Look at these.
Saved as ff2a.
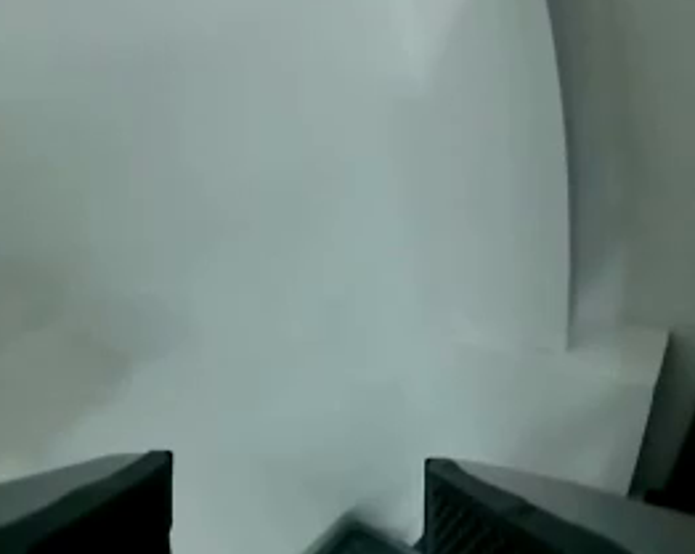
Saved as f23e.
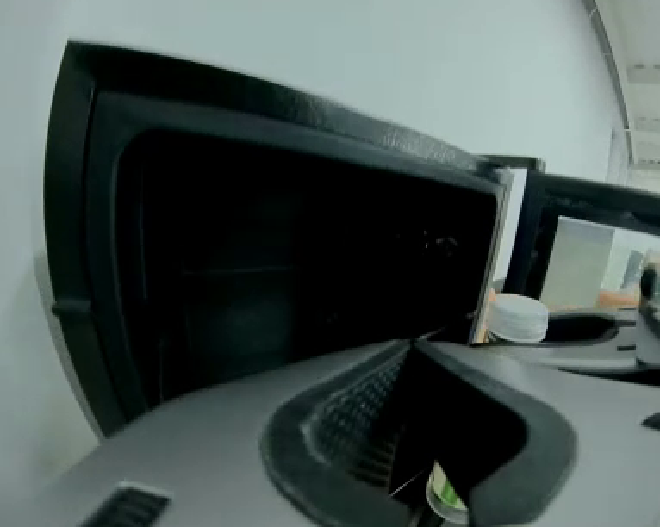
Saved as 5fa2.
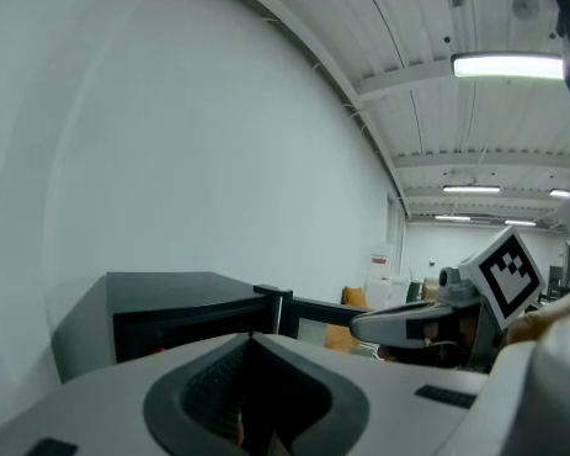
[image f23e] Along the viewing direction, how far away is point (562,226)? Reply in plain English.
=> The depth of point (562,226) is 20.3 centimetres.
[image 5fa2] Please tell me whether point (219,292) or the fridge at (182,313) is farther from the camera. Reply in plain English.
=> Of point (219,292) and the fridge at (182,313), the more remote from the camera is point (219,292).
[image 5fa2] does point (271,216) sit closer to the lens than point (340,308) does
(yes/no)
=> No.
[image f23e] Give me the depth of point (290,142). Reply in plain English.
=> The camera's distance to point (290,142) comes out to 12.8 centimetres.
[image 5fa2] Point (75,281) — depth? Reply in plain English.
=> From where the picture was taken, point (75,281) is about 30.3 centimetres away.
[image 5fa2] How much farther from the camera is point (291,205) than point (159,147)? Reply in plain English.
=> The distance from the camera to point (291,205) exceeds that to point (159,147) by 56.8 centimetres.
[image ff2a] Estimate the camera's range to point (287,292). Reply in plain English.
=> Point (287,292) sits 32.5 centimetres from the camera.
